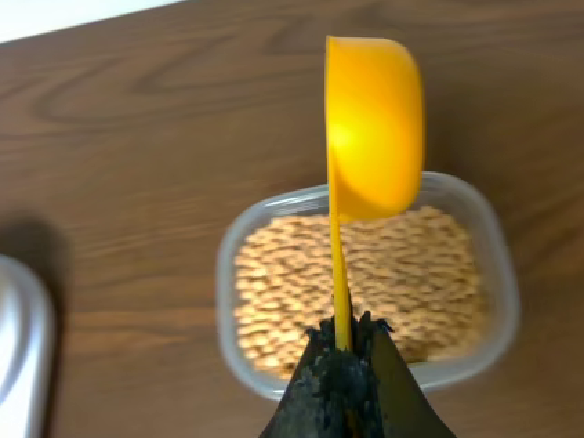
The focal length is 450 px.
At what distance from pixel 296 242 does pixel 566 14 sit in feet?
1.078

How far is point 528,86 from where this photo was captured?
35.1 centimetres

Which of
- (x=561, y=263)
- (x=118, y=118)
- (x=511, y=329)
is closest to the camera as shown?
(x=511, y=329)

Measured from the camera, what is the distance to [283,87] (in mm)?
404

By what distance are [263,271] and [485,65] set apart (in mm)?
265

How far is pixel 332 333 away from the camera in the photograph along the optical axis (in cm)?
8.8

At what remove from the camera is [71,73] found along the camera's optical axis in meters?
0.469

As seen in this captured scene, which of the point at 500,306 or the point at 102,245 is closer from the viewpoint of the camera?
the point at 500,306

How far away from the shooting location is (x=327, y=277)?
10.43 inches

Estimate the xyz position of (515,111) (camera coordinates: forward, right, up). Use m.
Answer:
(0.344, 0.182, 0.087)

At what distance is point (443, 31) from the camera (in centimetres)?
39.2

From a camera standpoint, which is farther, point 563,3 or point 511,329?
point 563,3

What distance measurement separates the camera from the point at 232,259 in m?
0.269

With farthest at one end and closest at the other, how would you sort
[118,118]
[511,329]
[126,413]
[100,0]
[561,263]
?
[100,0], [118,118], [126,413], [561,263], [511,329]

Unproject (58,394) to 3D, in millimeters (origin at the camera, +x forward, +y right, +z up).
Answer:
(336, -164, -124)

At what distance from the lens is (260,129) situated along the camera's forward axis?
39.1 cm

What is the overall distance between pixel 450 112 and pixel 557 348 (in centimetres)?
19.4

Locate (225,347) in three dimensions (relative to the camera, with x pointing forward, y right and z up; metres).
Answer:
(0.247, -0.035, -0.069)

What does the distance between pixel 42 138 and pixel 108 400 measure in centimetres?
25.4

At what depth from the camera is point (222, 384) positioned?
1.024 ft

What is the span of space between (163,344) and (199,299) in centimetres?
4.0

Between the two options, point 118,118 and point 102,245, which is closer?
point 102,245
